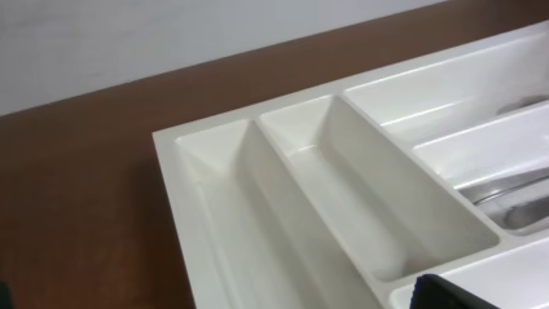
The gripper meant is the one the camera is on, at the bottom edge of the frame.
hmm, the metal spoon at <491, 189>... left of my hand or right? right
Estimate depth: the metal spoon at <491, 189>. [centimetres] 31.7 cm
